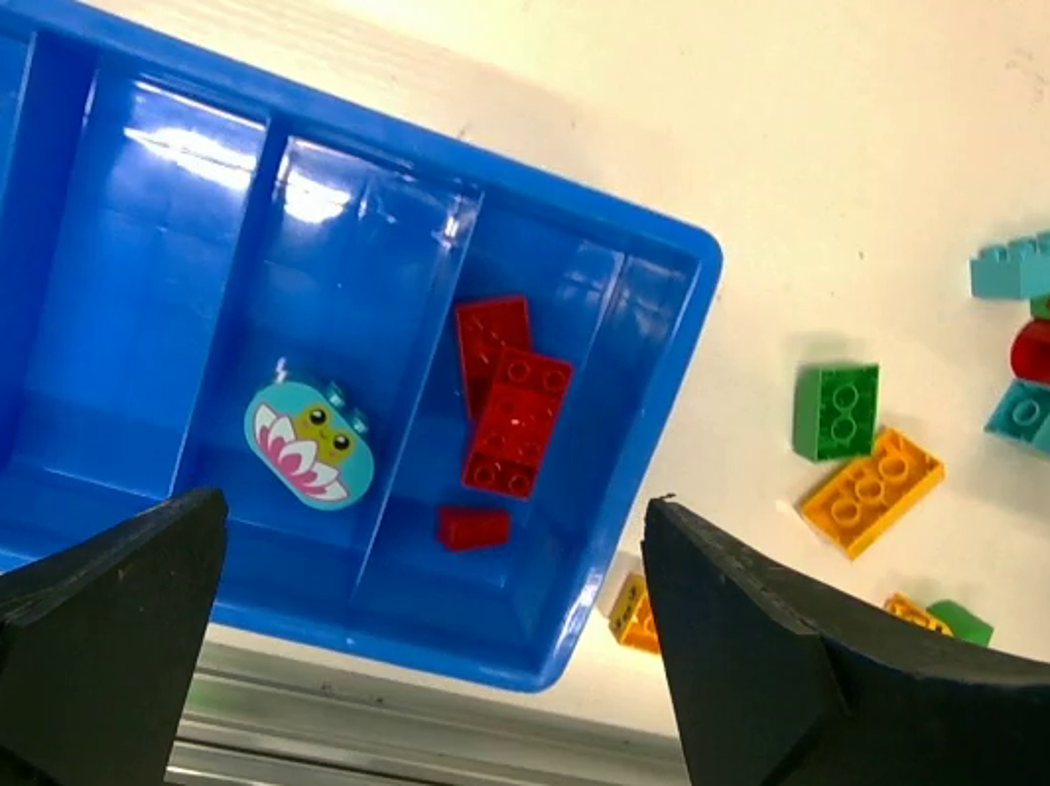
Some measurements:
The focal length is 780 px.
Compared to 54 millimetres, is the red block at pixel (x=528, y=383) wider?
Answer:
no
need distance the red block at pixel (x=528, y=383) to the shallow bright-blue plastic tray at pixel (x=99, y=221)
Answer:
In the real scene, the red block at pixel (x=528, y=383) and the shallow bright-blue plastic tray at pixel (x=99, y=221) are separated by 197 millimetres, point to point.
What's the physical length of the red block at pixel (x=528, y=383)?
Answer:
At full length, the red block at pixel (x=528, y=383) measures close to 63 millimetres.
